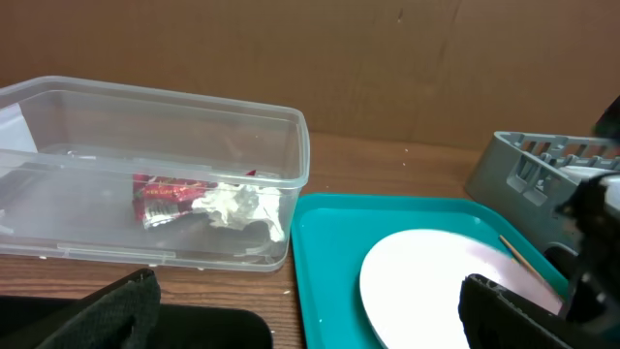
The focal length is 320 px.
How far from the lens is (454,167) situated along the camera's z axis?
59.6cm

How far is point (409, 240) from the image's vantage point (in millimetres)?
346

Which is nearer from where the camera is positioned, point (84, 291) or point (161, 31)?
point (84, 291)

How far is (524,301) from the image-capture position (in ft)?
0.24

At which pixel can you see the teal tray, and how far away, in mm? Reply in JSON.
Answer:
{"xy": [329, 262], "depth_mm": 330}

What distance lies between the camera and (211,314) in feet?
0.70

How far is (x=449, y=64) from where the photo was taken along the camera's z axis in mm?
584

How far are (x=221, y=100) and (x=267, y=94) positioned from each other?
0.19 m

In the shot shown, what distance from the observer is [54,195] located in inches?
10.10

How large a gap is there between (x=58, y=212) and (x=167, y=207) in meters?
0.09

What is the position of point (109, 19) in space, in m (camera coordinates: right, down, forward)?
(-0.317, -0.245, 0.489)

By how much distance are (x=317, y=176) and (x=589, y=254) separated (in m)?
0.32

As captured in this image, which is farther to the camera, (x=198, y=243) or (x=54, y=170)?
(x=198, y=243)

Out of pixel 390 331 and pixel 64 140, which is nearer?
pixel 390 331

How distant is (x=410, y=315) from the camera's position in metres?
0.28

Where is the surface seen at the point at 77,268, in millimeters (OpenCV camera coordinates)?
(-206, 81, 273)

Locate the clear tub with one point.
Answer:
(145, 126)

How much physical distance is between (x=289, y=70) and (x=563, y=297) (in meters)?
0.50

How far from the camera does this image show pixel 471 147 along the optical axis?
0.69 meters
